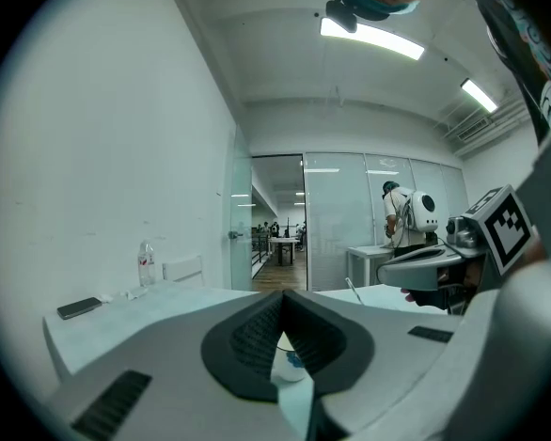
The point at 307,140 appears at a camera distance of 2.12m.
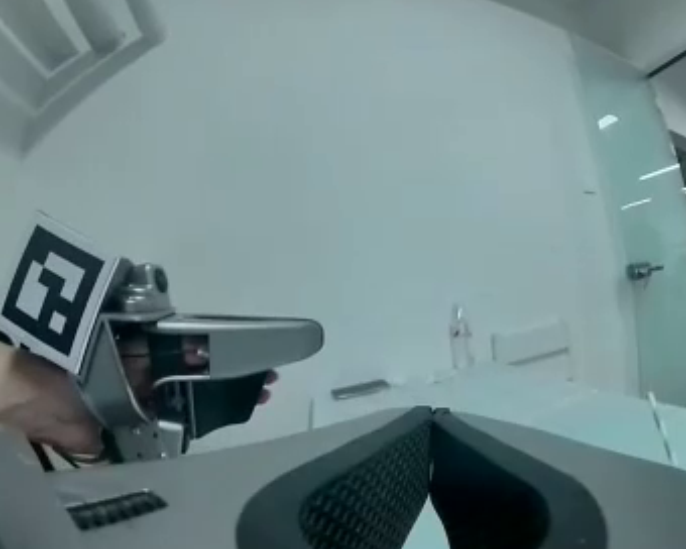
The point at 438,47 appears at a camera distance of 1.04m.
